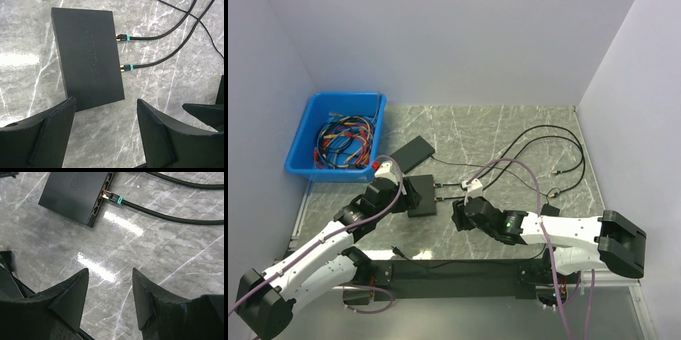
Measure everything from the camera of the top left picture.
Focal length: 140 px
1. how far from the switch at (87, 59) are the gripper tips right now
In millimeters, please.
95
